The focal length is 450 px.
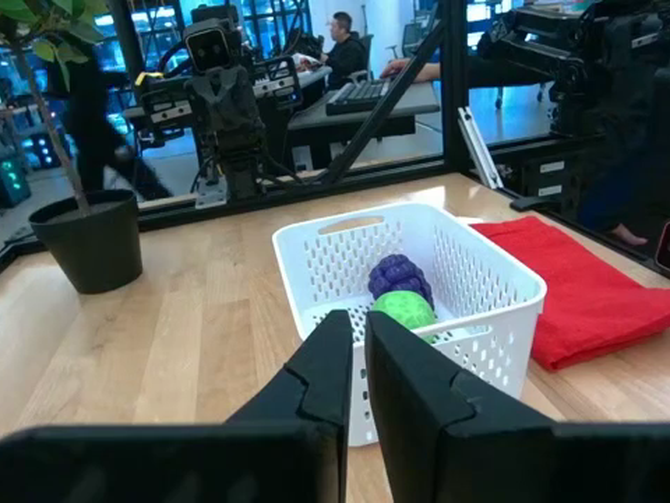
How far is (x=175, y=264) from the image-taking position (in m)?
0.58

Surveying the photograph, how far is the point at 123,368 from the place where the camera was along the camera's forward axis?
393 millimetres

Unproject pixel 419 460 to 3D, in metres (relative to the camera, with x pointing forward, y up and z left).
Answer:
(0.068, -0.032, -0.013)

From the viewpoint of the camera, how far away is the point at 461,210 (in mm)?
621

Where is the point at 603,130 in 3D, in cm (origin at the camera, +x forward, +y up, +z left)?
(80.5, 21.2, -47.0)

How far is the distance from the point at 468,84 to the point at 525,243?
14.17 inches

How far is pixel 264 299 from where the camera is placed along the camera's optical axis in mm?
471

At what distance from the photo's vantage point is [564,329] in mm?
344

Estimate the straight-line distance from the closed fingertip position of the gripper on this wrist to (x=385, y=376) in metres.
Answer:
0.03

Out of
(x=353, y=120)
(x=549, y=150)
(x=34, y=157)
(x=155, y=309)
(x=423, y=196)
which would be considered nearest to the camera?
(x=155, y=309)

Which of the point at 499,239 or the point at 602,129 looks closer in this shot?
the point at 499,239

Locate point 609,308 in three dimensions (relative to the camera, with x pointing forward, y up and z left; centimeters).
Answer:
(35.6, -4.4, -21.3)

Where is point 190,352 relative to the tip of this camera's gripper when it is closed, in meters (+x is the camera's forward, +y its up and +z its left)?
(0.293, -0.071, 0.137)

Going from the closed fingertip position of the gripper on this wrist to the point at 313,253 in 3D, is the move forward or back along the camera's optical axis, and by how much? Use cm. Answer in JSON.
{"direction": "forward", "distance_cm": 32.9}

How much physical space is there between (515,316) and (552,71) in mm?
678

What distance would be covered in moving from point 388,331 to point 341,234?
346 mm

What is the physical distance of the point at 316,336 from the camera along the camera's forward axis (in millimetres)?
91

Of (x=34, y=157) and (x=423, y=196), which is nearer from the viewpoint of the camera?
(x=423, y=196)

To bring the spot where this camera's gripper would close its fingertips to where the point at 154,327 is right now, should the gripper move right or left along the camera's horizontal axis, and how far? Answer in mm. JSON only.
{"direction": "left", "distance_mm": 190}

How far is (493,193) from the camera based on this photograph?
26.05 inches

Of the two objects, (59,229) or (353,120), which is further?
(353,120)

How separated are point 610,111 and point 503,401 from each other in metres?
0.89

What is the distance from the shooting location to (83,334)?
454mm

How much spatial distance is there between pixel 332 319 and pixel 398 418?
0.03 metres

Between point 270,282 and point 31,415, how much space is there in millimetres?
249

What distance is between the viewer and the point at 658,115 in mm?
705

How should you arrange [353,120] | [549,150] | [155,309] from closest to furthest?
[155,309] → [549,150] → [353,120]
